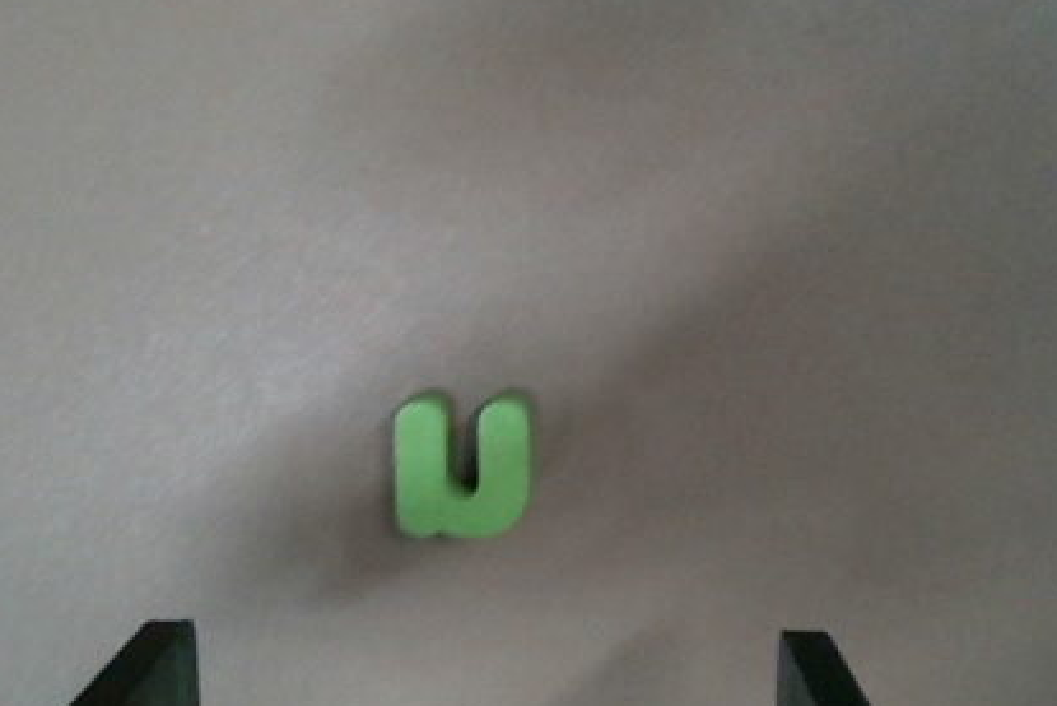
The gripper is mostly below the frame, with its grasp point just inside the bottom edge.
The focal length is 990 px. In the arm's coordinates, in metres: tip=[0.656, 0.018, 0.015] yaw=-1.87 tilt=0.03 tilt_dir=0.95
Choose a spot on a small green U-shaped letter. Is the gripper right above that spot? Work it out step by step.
Small green U-shaped letter: pixel (467, 513)
Going straight down, the gripper lands at: (497, 631)
Gap right in the picture ≈ -0.004 m
Gap up in the picture ≈ 0.025 m
Picture right, in the arm's axes = (cos(yaw), sin(yaw)) = (cos(-1.87), sin(-1.87)) = (-0.295, -0.956)
Picture up, in the arm's axes = (-sin(yaw), cos(yaw)) = (0.956, -0.295)
Move = gap right × picture right + gap up × picture up = -0.004 × (-0.295, -0.956) + 0.025 × (0.956, -0.295) = (0.025, -0.004) m
New position = tip + move = (0.656, 0.018) + (0.025, -0.004) = (0.681, 0.014) m
Length of the move = √(0.025² + (-0.004)²) = 0.025 m
Lined up (within 0.02 m)? 0.025 ≥ 0.02, so no
